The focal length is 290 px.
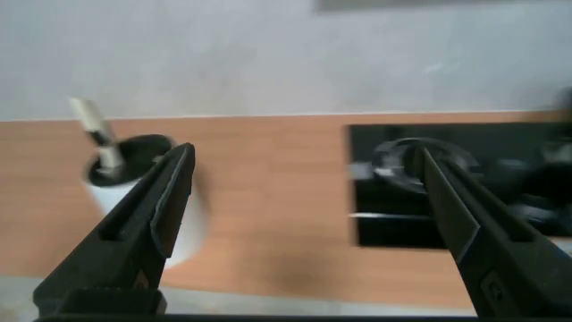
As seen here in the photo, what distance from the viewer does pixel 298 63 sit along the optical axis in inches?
32.48

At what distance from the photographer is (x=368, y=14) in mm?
726

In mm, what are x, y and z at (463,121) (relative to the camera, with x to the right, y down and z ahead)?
(497, -113, 812)

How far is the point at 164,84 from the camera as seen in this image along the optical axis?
0.920 meters

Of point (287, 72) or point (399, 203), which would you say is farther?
point (287, 72)

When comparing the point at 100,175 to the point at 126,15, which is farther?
the point at 126,15

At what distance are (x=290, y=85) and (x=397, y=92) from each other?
0.310 m

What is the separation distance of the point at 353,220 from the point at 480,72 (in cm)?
57.9

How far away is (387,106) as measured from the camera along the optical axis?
0.880 m

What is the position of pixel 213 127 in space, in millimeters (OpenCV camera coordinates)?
(-221, -106, 906)

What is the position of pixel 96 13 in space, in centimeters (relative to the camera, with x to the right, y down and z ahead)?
(-52.0, -40.8, 80.1)

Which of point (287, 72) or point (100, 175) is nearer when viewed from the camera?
point (100, 175)

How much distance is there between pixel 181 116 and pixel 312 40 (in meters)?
0.497

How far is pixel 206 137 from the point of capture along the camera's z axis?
0.861 meters

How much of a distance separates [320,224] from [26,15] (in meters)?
1.001

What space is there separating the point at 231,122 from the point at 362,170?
0.446m

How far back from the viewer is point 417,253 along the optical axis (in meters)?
0.501

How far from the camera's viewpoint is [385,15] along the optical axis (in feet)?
2.370

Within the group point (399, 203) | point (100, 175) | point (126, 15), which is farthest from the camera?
point (126, 15)

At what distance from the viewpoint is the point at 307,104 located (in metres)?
0.903

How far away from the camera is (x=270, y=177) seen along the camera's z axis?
2.273 feet

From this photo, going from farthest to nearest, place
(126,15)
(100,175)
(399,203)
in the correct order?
(126,15), (399,203), (100,175)

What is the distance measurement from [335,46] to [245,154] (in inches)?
14.82
